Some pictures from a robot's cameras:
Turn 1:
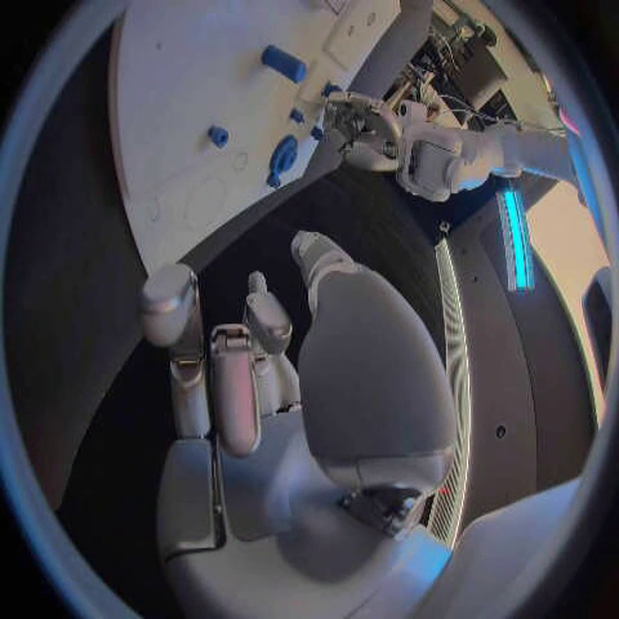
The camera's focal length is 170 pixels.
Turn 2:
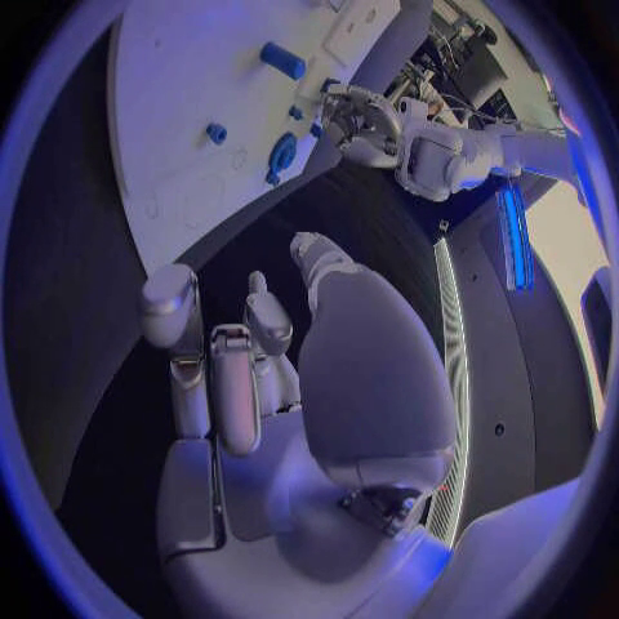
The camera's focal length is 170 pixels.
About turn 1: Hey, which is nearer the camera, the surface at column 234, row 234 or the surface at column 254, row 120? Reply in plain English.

In the comparison between the surface at column 234, row 234 and the surface at column 254, row 120, the closer to the camera is the surface at column 254, row 120.

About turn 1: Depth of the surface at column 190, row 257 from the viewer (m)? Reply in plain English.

Seen from the camera, the surface at column 190, row 257 lies at a depth of 0.218 meters.

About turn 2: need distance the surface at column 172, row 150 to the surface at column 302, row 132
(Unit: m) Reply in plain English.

The estimated distance from the surface at column 302, row 132 to the surface at column 172, row 150 is 0.253 meters.

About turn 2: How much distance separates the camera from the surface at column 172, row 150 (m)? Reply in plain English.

The surface at column 172, row 150 lies at roughly 0.086 meters from the camera.

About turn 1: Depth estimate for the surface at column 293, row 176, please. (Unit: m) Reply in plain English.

Relative to the camera, the surface at column 293, row 176 sits at a depth of 0.364 meters.

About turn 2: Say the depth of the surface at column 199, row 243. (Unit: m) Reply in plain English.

From where the picture was taken, the surface at column 199, row 243 is about 0.226 meters away.

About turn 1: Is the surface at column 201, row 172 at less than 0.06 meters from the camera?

No

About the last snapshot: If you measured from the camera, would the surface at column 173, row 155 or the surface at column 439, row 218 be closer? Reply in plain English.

Of the surface at column 173, row 155 and the surface at column 439, row 218, the shallower in depth is the surface at column 173, row 155.

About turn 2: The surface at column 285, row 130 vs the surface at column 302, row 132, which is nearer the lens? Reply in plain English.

Measured from the camera, the closer of the surface at column 285, row 130 and the surface at column 302, row 132 is the surface at column 285, row 130.

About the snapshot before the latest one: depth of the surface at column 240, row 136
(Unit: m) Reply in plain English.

The distance from the camera to the surface at column 240, row 136 is 0.146 meters.

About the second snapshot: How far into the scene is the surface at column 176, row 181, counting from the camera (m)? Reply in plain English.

The distance between the camera and the surface at column 176, row 181 comes out to 0.114 meters.

